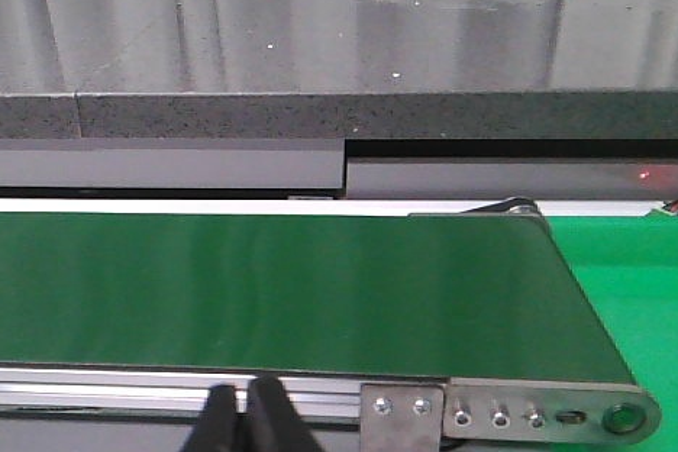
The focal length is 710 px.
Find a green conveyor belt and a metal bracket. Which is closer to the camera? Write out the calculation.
Green conveyor belt: at (641, 268), depth ≈ 48.4 cm
Metal bracket: at (399, 413), depth ≈ 29.4 cm
Depths: 29.4 < 48.4
Closer to the camera: metal bracket
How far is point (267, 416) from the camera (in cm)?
9.8
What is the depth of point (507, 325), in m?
0.32
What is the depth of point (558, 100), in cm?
54.1
